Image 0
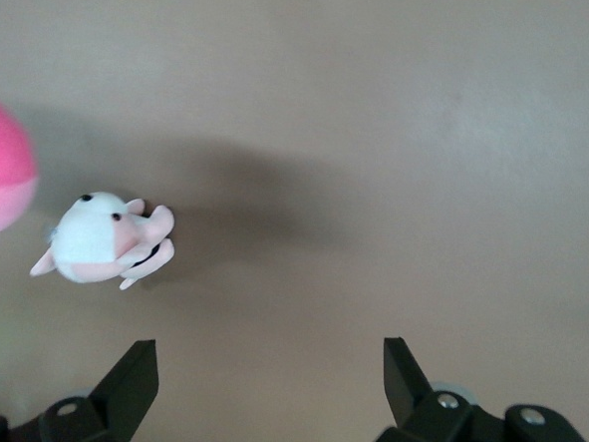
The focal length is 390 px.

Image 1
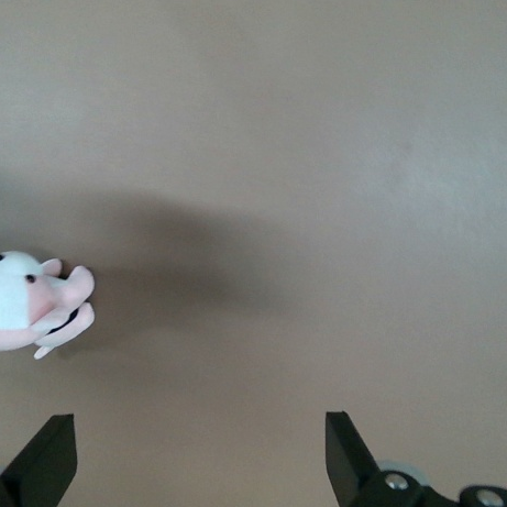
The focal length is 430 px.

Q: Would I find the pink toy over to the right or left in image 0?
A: Left.
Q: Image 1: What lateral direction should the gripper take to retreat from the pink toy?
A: Right.
